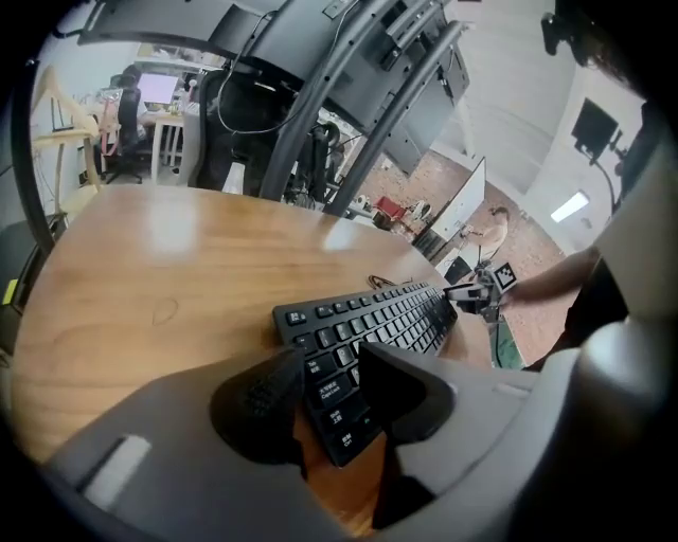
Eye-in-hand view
Ranking the keyboard at (372, 324) and the point at (260, 327) by depth, the farther comes out as the keyboard at (372, 324).
In camera coordinates, the point at (297, 178) has a depth of 176cm.
The segment joining the point at (300, 383) and the keyboard at (372, 324) has a length of 9cm.
